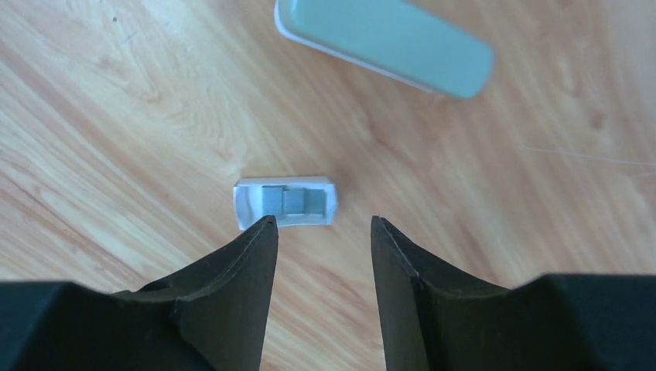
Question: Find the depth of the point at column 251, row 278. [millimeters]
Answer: 98 millimeters

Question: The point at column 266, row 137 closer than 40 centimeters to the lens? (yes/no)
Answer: yes

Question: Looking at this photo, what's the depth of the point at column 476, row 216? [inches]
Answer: 9.2 inches

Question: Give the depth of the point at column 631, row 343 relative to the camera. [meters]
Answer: 0.030 meters

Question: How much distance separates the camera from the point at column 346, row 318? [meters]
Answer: 0.257 meters

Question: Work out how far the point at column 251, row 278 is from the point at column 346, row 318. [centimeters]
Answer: 18.1 centimeters

